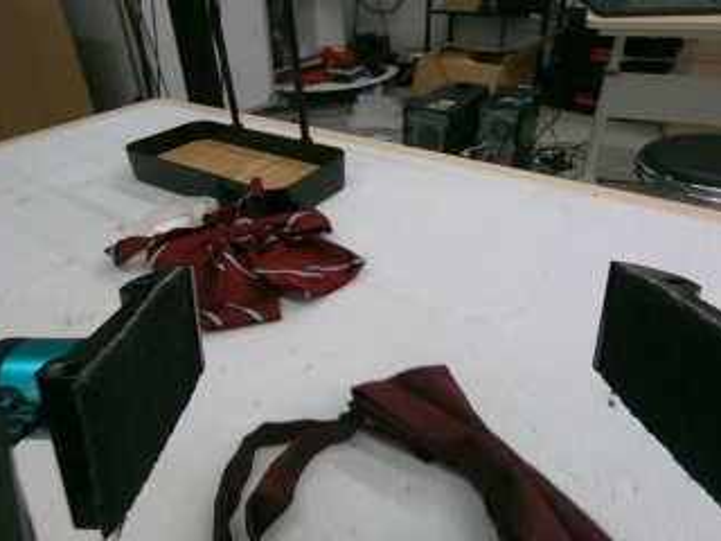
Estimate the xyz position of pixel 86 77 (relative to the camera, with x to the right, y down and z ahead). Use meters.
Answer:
(-1.264, -0.889, 2.209)

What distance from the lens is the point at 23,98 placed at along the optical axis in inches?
65.27

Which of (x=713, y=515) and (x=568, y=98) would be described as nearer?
(x=713, y=515)

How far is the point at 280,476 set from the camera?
0.181 meters

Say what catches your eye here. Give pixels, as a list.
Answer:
- plain maroon bow tie [456,440]
- striped bow tie [246,262]

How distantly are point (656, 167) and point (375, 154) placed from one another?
81.9cm

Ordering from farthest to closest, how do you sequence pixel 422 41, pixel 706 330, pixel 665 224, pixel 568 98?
pixel 422 41
pixel 568 98
pixel 665 224
pixel 706 330

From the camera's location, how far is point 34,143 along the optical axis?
0.561 metres

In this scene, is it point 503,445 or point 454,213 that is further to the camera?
point 454,213

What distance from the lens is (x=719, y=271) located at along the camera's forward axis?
0.309 metres

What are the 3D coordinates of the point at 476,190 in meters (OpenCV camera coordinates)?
(0.098, -0.068, 0.419)

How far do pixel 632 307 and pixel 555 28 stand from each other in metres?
2.981

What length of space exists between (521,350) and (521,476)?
95 millimetres

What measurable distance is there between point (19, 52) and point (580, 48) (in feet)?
8.205

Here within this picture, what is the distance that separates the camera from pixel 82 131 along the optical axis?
1.925 ft

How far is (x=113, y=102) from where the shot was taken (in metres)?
2.199

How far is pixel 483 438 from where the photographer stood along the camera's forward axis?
0.616ft

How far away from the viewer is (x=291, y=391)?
0.237 metres
